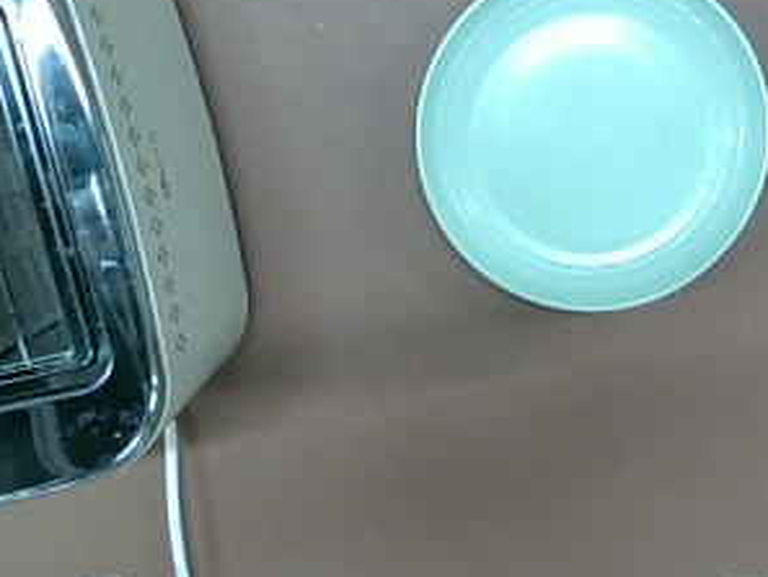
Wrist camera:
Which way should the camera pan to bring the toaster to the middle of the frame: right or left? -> left
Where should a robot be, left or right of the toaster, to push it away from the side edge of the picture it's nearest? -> left
